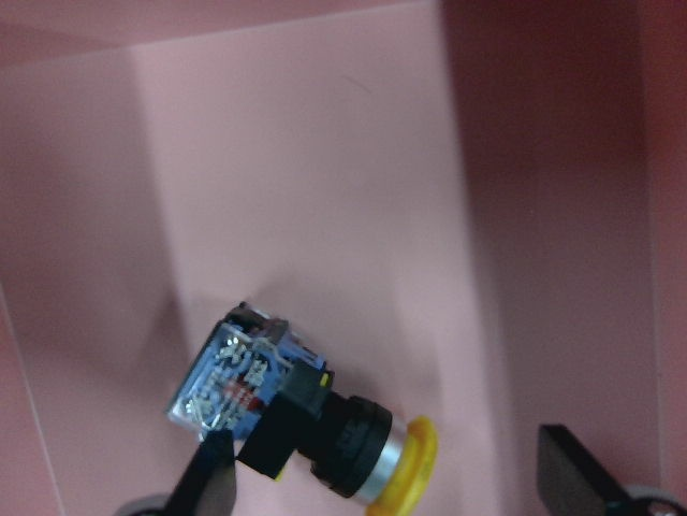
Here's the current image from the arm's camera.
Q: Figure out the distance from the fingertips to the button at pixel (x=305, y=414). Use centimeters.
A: Approx. 3.2 cm
